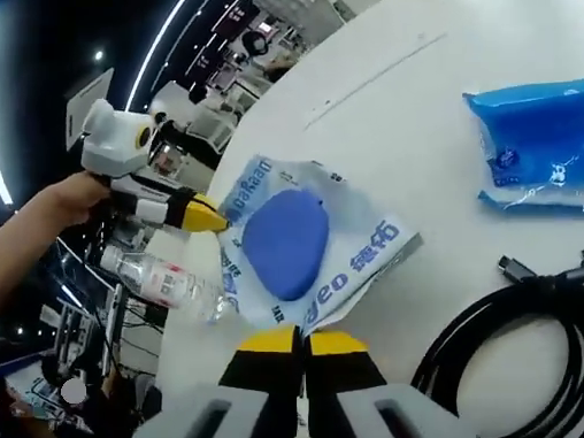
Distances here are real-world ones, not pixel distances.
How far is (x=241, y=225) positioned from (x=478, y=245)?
200 mm

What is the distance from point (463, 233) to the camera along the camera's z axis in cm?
12.2

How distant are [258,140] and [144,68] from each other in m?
4.392

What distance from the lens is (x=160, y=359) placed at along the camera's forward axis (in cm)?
43.1

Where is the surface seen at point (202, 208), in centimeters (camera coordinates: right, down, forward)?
(-8.7, -1.0, 22.7)

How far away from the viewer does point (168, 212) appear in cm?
20.6

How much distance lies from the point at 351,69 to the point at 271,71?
202.4 centimetres

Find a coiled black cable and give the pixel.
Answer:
(538,354)

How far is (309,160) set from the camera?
0.322 metres

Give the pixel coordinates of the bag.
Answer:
[360,256]

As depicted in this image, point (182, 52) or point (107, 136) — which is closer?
point (107, 136)

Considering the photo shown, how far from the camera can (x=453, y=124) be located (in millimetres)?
160

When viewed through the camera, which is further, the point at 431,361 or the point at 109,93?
the point at 109,93

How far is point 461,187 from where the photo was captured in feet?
0.445

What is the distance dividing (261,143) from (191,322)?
41.4 cm

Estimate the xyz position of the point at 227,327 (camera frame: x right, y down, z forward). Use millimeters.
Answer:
(-84, 138, 282)

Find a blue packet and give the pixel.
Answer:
(555, 147)

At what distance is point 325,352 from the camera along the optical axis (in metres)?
0.081

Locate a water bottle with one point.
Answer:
(164,285)

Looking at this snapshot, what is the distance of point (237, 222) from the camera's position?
0.238 metres

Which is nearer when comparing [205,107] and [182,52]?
[205,107]
